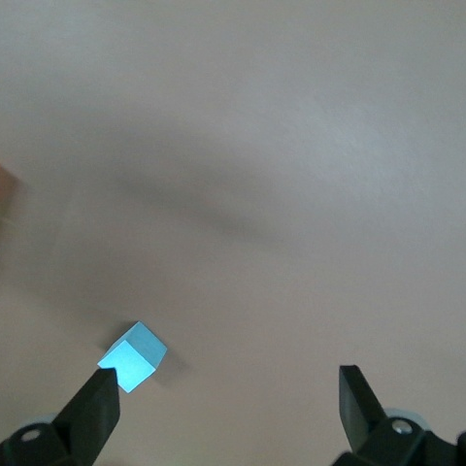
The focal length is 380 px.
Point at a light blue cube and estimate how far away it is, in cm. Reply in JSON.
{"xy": [137, 353], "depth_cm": 51.3}
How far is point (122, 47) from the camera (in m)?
0.48
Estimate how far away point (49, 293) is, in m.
0.56
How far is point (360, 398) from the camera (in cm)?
12.1
